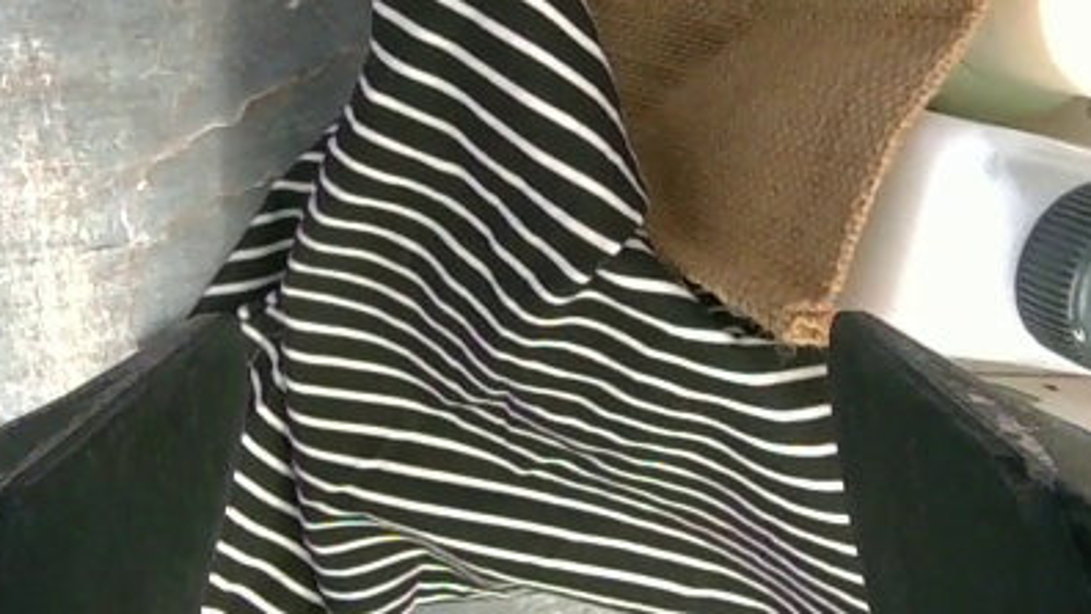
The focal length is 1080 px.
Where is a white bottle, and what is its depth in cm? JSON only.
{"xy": [1029, 265], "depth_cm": 19.8}
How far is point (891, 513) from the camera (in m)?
0.122
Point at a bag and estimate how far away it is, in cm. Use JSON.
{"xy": [808, 59], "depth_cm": 24.8}
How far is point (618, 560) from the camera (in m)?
0.312
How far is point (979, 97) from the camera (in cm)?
22.1
